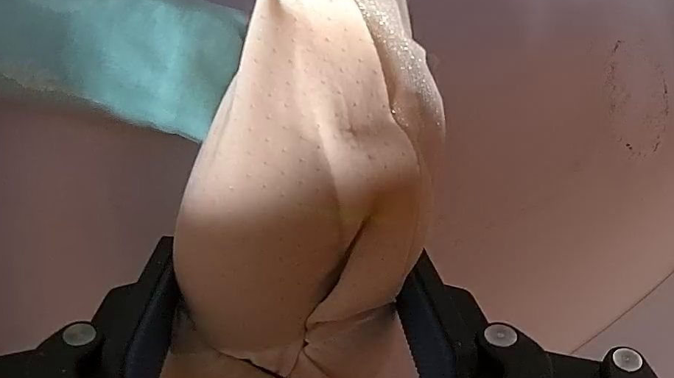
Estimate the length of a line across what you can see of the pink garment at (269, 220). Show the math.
Physical span ≈ 5.1 cm
Edge pixels: (182, 200), (417, 254)
Span in the image = √((417 - 182)² + (254 - 200)²) = 241 px
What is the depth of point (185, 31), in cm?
14.0
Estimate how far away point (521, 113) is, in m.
0.20
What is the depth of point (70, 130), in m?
0.15
